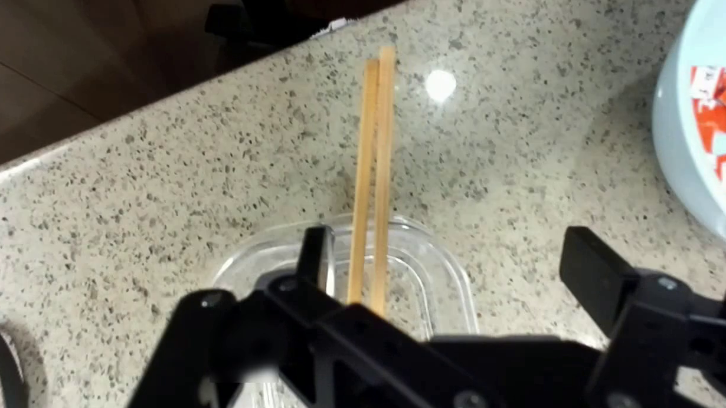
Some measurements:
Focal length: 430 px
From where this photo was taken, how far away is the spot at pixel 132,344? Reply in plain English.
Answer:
Measured from the camera, the spot at pixel 132,344 is 0.255 meters away.
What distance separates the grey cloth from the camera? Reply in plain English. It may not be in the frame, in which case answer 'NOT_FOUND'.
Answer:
NOT_FOUND
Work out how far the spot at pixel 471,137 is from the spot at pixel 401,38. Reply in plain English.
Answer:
The 3D distance between the spot at pixel 471,137 and the spot at pixel 401,38 comes to 0.080 meters.
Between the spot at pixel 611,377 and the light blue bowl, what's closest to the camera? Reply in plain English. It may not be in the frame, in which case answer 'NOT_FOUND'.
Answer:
Out of the spot at pixel 611,377 and the light blue bowl, closest to the camera is the spot at pixel 611,377.
